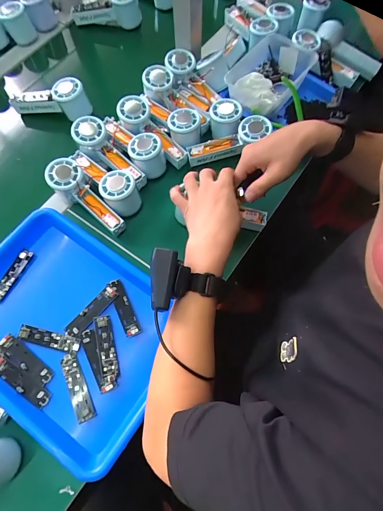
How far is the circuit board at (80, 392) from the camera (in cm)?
43.1
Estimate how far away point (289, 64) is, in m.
0.56
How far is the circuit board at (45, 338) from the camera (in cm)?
45.0
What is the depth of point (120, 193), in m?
0.49
